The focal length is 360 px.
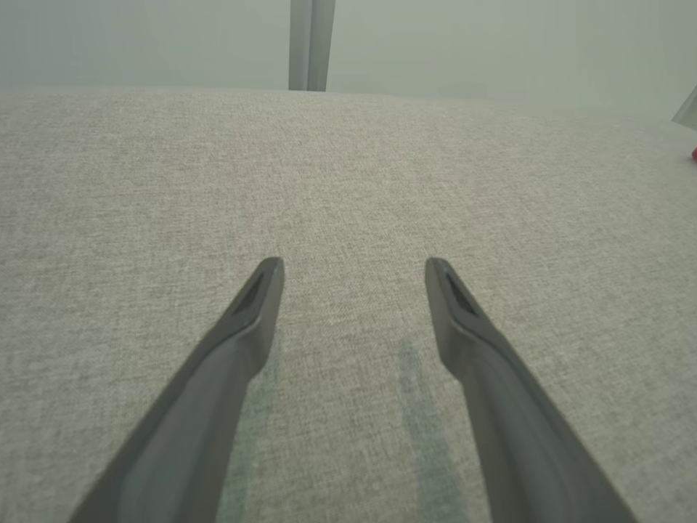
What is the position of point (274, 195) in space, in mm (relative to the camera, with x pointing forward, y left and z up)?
(170, 35, 32)

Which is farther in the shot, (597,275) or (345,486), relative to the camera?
(597,275)

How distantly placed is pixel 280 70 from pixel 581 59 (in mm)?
593

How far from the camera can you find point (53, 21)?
0.405 meters

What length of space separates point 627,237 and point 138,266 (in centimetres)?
24.2

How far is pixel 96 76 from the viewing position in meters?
0.469

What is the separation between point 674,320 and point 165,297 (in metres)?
0.212

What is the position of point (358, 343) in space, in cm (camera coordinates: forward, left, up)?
(12.2, -0.3, -2.8)

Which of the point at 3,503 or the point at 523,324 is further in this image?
the point at 523,324

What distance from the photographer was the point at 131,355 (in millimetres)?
106

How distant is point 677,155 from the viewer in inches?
12.23

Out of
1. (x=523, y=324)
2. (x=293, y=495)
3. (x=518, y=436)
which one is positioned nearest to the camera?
(x=518, y=436)

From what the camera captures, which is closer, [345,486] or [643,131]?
[345,486]

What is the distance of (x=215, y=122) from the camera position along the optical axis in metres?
0.216

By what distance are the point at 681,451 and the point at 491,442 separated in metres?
0.101

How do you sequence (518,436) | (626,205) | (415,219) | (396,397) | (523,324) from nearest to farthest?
(518,436) → (396,397) → (523,324) → (415,219) → (626,205)

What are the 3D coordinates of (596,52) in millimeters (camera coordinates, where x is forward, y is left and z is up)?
(676, -492, 414)

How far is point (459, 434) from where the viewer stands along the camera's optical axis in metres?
0.107

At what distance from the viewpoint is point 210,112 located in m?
0.226

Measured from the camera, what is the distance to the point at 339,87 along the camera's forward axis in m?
0.591

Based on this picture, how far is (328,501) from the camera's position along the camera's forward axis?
9.0 centimetres

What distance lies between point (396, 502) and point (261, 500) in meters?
0.034
